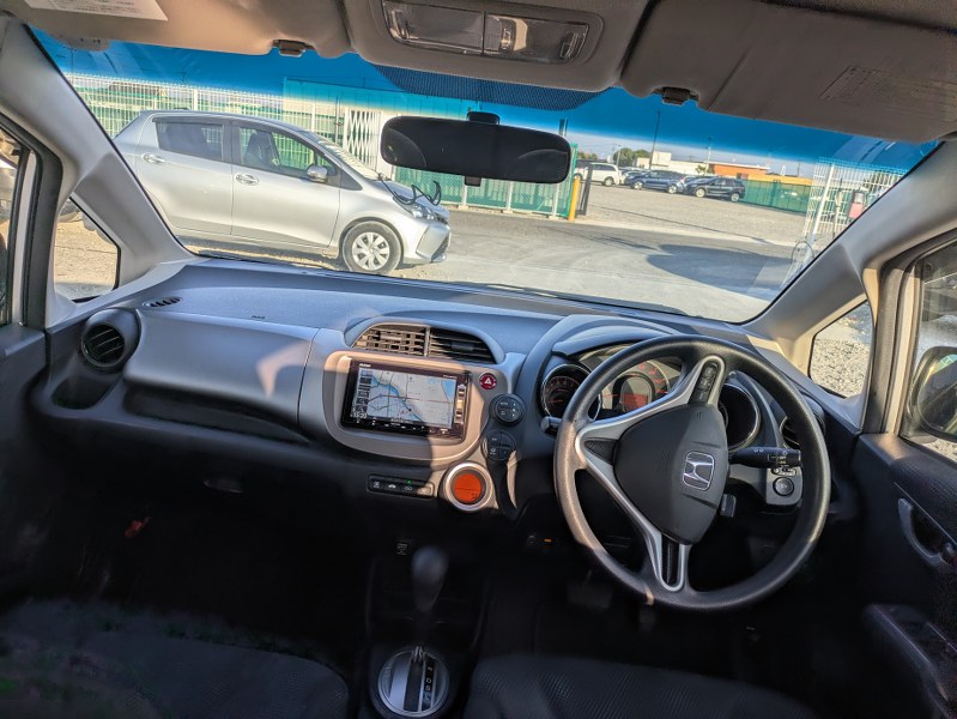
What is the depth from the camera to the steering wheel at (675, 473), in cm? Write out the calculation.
Edge pixels: (553, 476), (832, 476)
True size across the view ≈ 38.8 cm
Apparent size = 832 - 553 = 279 px
Focal length ≈ 690 px
Depth = focal length · true size / apparent size = 690 · 38.8 / 279 = 96.0 cm
